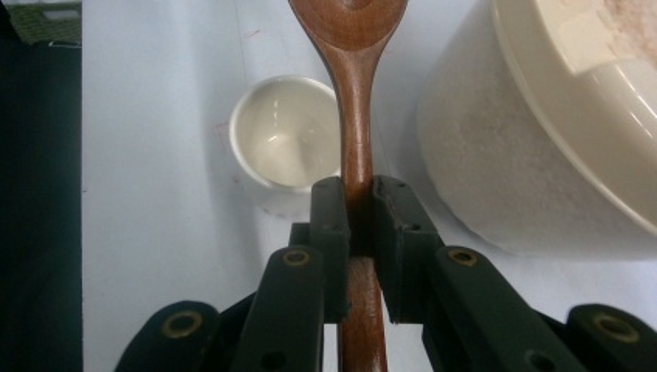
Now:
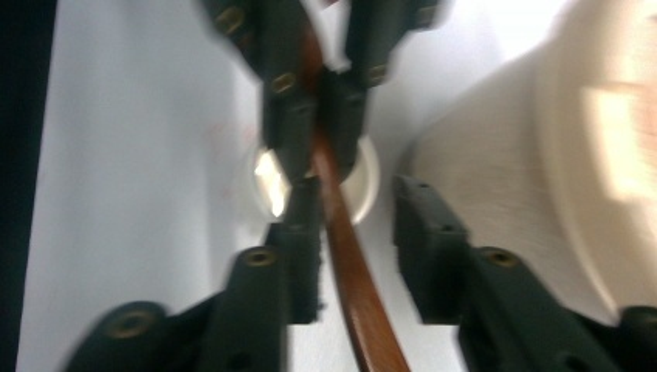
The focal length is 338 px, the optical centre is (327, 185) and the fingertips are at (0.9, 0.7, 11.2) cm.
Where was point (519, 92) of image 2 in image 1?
[484, 24]
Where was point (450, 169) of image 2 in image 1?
[442, 110]
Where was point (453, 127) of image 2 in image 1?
[442, 68]
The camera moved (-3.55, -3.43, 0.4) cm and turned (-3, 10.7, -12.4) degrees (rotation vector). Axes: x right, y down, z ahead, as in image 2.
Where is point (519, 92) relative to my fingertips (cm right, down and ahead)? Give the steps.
In image 1: (484, 24)
Lens distortion: small
With the camera's turn undone = (484, 24) rotated by (3, -10.7, 12.4) degrees = (446, 44)
Parallax in x = 446 - 519 = -73 px
Pixels from centre = 446 - 327 = 119 px
Depth = (focal length * move right - pixels from centre * move ahead) / parallax = (338 * (-3.55) - 119 * 0.4) / (-73) = (-1199.9 - 47.6) / (-73) = -1247.5 / (-73) = 17.1 cm
Right of the camera = (x - centre x) * depth / focal length = (519 - 327) * 17.1 / 338 = 9.7 cm
Down from the camera = (y - centre y) * depth / focal length = (92 - 185) * 17.1 / 338 = -4.7 cm
From the fingertips = (right, down, depth) - fingertips = (9.7, -4.7, 17.1) - (0.9, 0.7, 11.2) = (8.8, -5.4, 5.9) cm
Would the fingertips close on that exact spot? no
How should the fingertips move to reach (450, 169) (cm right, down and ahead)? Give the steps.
In image 1: (442, 110)
Lens distortion: small
With the camera's turn undone = (442, 110) rotated by (3, -10.7, 12.4) degrees = (391, 114)
Parallax in x = 391 - 450 = -59 px
Pixels from centre = 391 - 327 = 64 px
Depth = (focal length * move right - pixels from centre * move ahead) / parallax = (338 * (-3.55) - 64 * 0.4) / (-59) = (-1199.9 - 25.6) / (-59) = -1225.5 / (-59) = 20.8 cm
Right of the camera = (x - centre x) * depth / focal length = (450 - 327) * 20.8 / 338 = 7.6 cm
Down from the camera = (y - centre y) * depth / focal length = (169 - 185) * 20.8 / 338 = -1.0 cm
From the fingertips = (right, down, depth) - fingertips = (7.6, -1.0, 20.8) - (0.9, 0.7, 11.2) = (6.7, -1.7, 9.6) cm
Would the fingertips close on that exact spot? no
